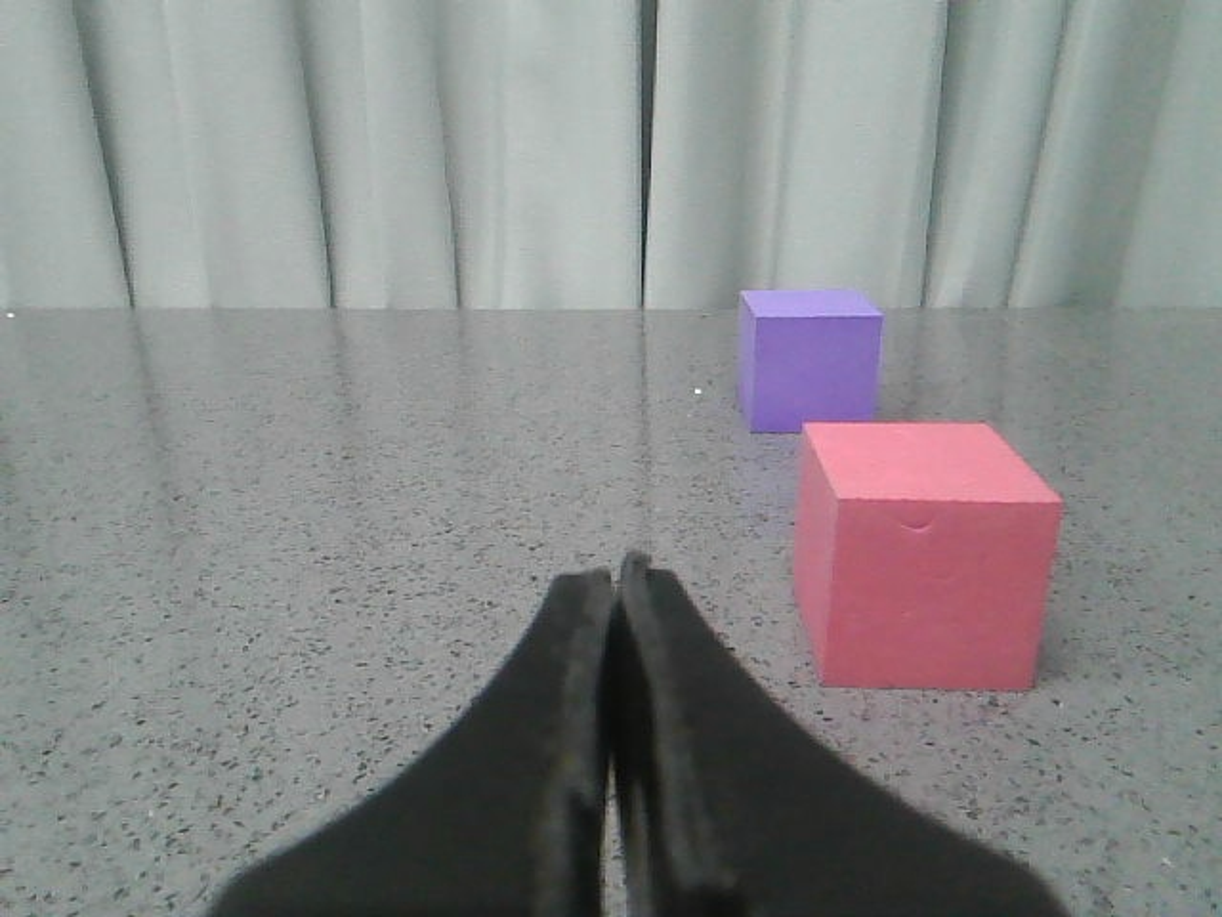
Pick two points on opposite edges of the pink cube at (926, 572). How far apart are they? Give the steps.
Physical span ≈ 8.1 cm
Edges: (924, 686), (930, 424)
Span in pixels = √((930 - 924)² + (686 - 424)²) = 262 px
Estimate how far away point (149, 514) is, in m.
0.392
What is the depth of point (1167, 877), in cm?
20.8
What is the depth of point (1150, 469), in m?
0.420
